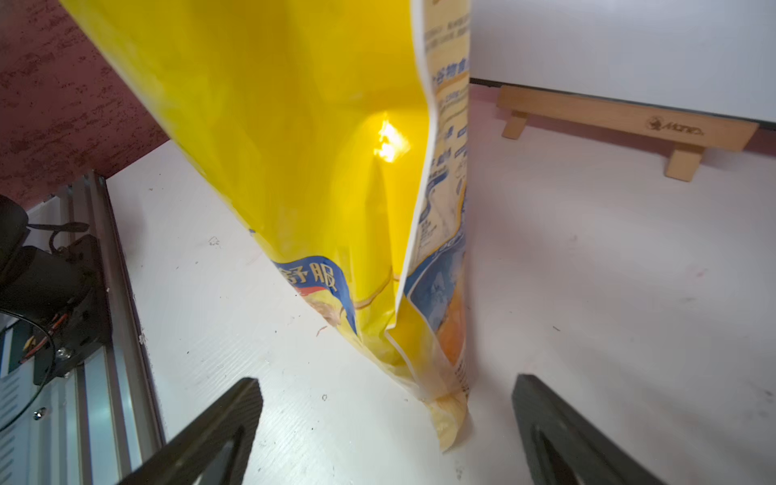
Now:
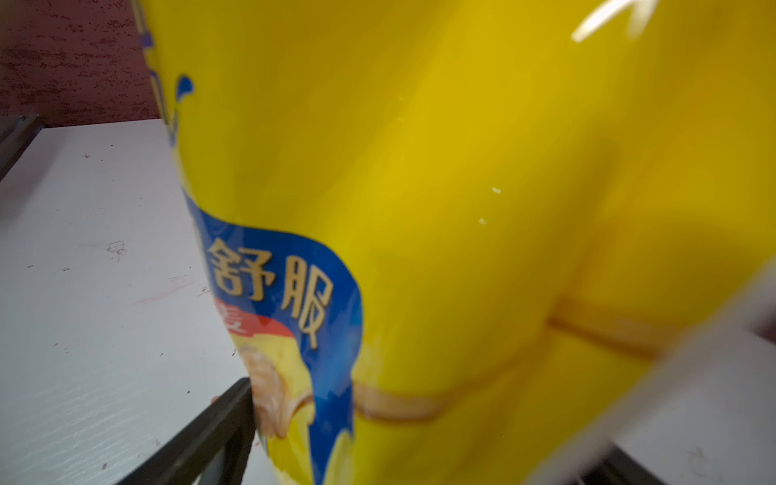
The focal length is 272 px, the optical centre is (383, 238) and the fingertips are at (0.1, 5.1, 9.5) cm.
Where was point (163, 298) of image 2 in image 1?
[258, 259]
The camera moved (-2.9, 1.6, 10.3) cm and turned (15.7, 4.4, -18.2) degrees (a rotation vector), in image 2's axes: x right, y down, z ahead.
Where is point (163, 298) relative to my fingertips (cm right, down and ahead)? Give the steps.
Same point in image 1: (258, 259)
Lens distortion: small
With the camera's turn undone = (258, 259) rotated by (-15.7, -4.4, 18.2) degrees = (214, 290)
Shift in x = 214 - 163 = 51 px
Pixels from centre = 214 - 383 = -169 px
Depth = (focal length · move right - pixels from centre · move ahead) / shift = (272 · (-2.9) - (-169) · 10.3) / 51 = (-788.8 - (-1740.7)) / 51 = 951.9 / 51 = 18.7 cm
Right of the camera ≈ -15.2 cm
Down from the camera ≈ 3.8 cm
From the fingertips = (right, down, depth) - fingertips = (-15.2, 3.8, 18.7) - (0.1, 5.1, 9.5) = (-15.3, -1.3, 9.2) cm
Between the fingers? no
